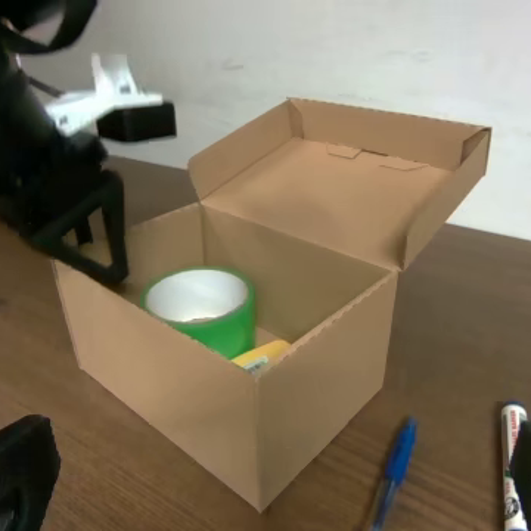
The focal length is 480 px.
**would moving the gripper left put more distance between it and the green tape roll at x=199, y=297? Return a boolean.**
False

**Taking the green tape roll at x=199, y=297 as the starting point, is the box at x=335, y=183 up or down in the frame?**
Up

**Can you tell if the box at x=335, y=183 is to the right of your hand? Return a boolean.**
True

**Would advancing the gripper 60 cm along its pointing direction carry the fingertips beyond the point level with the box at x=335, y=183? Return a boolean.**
True

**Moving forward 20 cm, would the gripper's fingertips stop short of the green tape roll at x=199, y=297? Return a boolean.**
True

